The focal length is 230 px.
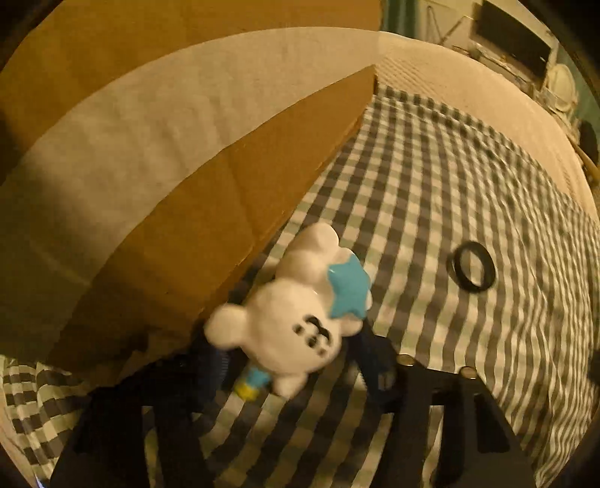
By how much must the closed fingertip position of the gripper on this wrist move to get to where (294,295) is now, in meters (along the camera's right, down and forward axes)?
(0.001, -0.021, -0.050)

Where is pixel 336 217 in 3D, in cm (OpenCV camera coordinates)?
(2.9, -2.5, 14.6)

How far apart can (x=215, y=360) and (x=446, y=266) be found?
0.448ft

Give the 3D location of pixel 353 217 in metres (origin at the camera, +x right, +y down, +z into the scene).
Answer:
(0.040, -0.026, 0.144)

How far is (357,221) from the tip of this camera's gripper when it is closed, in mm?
73

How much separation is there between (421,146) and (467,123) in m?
0.109

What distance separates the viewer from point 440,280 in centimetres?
11.7

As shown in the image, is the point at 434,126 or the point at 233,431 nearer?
the point at 233,431

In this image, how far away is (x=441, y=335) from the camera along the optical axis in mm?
103

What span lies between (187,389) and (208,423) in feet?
0.154

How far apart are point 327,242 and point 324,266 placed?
0.034 feet

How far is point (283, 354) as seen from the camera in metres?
0.077

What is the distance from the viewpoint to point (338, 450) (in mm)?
78

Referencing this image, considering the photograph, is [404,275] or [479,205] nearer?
[404,275]

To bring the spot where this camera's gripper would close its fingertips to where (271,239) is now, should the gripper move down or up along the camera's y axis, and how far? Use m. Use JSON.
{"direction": "up", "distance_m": 0.045}

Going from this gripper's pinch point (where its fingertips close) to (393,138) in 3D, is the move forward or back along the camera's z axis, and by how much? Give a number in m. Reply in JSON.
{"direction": "forward", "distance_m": 0.058}

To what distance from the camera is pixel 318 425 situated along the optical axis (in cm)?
8.7

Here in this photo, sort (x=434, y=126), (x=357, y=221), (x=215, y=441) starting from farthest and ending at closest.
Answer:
(x=434, y=126) → (x=357, y=221) → (x=215, y=441)

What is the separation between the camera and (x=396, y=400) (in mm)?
61

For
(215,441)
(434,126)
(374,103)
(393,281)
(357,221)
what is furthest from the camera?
(374,103)

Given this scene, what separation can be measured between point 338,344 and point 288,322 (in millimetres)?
24

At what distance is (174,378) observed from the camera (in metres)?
0.064

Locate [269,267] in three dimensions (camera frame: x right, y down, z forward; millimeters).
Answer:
(-13, 6, 133)

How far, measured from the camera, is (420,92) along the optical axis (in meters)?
0.214

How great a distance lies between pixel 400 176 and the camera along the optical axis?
0.523 ft

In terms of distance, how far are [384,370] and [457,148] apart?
9.32 inches
